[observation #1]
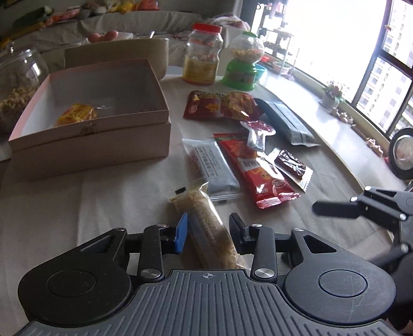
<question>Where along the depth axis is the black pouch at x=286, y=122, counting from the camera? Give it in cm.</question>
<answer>roughly 32.0 centimetres</answer>
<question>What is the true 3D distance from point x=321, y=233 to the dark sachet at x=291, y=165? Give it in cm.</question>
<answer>roughly 10.5 centimetres</answer>
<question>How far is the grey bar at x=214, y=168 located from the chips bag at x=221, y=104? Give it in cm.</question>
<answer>roughly 14.6 centimetres</answer>
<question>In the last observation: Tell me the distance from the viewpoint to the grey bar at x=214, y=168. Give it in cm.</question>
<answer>roughly 23.1 centimetres</answer>
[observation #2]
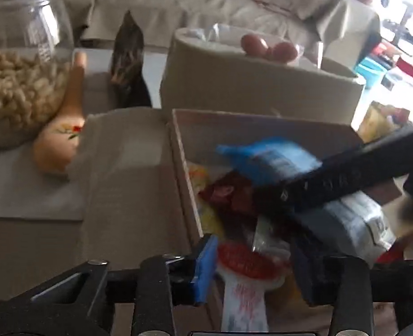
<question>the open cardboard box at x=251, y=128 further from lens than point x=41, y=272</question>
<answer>no</answer>
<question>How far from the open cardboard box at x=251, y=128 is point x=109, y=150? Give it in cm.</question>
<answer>roughly 14.7 centimetres</answer>
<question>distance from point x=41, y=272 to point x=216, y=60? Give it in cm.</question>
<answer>roughly 40.8 centimetres</answer>
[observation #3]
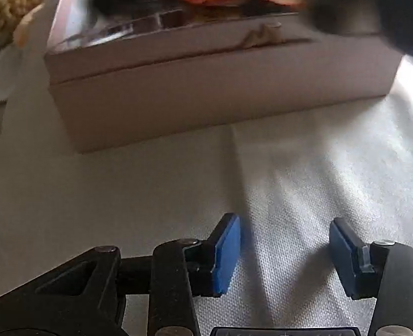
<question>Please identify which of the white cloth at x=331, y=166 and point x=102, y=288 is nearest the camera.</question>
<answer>point x=102, y=288</answer>
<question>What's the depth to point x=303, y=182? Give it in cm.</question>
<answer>roughly 18.5 centimetres</answer>
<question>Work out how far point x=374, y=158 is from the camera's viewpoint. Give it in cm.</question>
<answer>roughly 19.1 centimetres</answer>
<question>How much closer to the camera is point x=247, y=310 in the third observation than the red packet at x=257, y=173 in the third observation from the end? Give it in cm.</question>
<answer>8.0 centimetres</answer>
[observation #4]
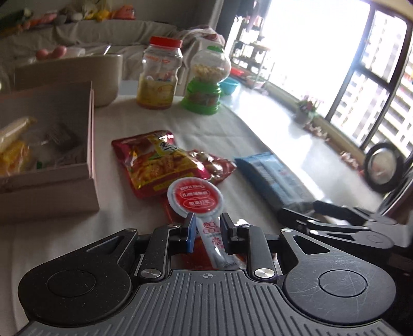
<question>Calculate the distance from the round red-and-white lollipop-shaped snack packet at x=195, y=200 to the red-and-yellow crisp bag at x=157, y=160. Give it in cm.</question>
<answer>roughly 8.2 centimetres</answer>
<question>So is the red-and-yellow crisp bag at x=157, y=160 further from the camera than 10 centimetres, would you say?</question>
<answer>yes</answer>
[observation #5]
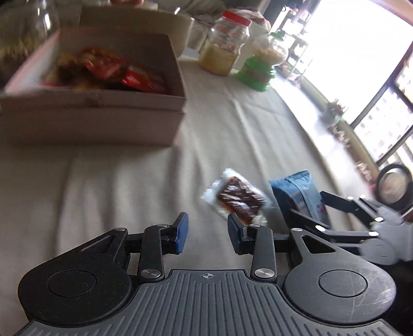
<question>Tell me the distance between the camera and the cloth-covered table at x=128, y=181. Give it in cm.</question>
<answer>roughly 17.3 centimetres</answer>
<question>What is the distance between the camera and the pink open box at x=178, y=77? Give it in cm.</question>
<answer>roughly 19.8 centimetres</answer>
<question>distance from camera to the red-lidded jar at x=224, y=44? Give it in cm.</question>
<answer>roughly 33.8 centimetres</answer>
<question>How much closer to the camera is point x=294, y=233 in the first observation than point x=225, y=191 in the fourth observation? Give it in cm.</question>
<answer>16.6 centimetres</answer>
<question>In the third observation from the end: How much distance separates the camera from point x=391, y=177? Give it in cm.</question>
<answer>roughly 18.2 centimetres</answer>
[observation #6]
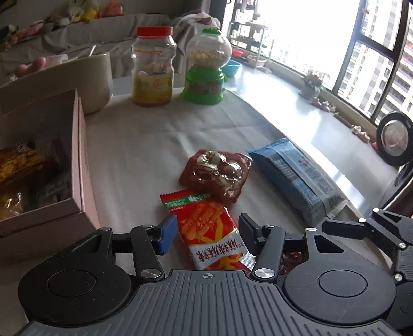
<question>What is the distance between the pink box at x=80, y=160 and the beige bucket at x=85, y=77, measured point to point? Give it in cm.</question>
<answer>roughly 17.5 centimetres</answer>
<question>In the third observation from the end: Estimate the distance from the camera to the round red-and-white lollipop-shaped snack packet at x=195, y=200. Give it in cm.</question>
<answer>roughly 18.5 centimetres</answer>
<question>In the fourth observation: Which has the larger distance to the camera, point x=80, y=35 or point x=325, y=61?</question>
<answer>point x=325, y=61</answer>
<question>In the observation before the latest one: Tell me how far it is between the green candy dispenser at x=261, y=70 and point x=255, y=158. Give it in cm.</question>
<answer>roughly 25.8 centimetres</answer>
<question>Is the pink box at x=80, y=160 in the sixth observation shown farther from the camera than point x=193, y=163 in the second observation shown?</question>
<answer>no</answer>
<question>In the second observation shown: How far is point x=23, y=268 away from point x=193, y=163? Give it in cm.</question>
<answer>roughly 35.5 centimetres</answer>
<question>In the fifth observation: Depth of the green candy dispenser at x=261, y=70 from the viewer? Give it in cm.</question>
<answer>roughly 39.4 centimetres</answer>
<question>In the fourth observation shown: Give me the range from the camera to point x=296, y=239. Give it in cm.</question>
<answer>roughly 8.5 centimetres</answer>
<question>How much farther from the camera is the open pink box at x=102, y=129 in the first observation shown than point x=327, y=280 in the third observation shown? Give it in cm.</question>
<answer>2.5 centimetres</answer>
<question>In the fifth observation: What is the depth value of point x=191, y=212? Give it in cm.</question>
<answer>roughly 18.0 centimetres</answer>
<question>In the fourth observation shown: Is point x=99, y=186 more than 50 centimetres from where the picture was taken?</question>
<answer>no</answer>
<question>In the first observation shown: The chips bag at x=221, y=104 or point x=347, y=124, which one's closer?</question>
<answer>the chips bag at x=221, y=104</answer>
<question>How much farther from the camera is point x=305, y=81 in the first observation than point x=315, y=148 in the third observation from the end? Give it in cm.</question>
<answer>69.7 centimetres</answer>
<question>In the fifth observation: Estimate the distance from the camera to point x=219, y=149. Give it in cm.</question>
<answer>roughly 24.6 centimetres</answer>
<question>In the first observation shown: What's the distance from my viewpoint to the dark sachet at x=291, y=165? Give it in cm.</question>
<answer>roughly 25.6 centimetres</answer>
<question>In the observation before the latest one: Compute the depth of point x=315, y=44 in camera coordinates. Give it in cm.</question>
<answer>roughly 237.4 centimetres</answer>
